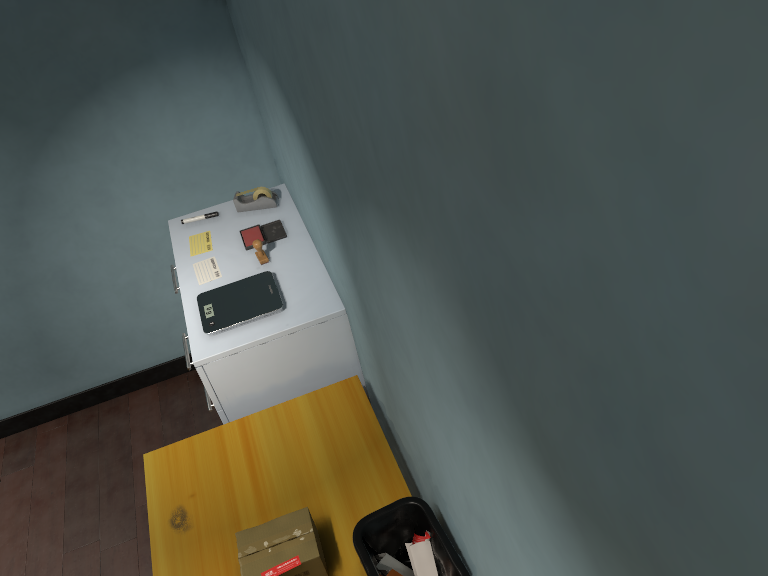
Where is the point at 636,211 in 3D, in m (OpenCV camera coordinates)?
(0.130, -0.039, 0.346)

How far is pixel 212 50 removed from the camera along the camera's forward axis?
242.6 cm

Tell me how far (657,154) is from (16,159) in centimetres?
258.3

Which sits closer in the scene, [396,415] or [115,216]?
[396,415]

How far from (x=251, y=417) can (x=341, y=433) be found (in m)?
0.283

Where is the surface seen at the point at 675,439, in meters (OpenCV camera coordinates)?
(0.167, 0.087, 0.387)

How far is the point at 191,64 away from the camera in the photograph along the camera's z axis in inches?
95.65

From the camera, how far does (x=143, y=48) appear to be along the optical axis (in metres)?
2.346

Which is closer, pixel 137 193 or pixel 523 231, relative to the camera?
pixel 523 231

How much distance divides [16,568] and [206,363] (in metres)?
1.405

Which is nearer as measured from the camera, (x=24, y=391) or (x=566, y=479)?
(x=566, y=479)

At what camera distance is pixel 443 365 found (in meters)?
0.928

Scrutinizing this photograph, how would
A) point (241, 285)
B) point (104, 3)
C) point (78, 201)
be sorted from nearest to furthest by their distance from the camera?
point (241, 285) → point (104, 3) → point (78, 201)

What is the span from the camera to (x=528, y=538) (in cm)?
79.8

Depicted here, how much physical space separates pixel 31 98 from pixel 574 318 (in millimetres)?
2388

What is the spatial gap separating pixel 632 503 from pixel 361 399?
1479 mm

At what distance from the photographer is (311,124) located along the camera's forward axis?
1364 millimetres

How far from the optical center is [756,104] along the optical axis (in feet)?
0.811

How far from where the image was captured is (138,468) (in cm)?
282.4

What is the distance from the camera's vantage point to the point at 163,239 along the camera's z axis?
2.789 m

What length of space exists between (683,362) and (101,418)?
3.136 meters

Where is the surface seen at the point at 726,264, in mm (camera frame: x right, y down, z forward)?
(149, -10, 293)

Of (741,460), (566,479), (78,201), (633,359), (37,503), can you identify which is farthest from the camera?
(37,503)
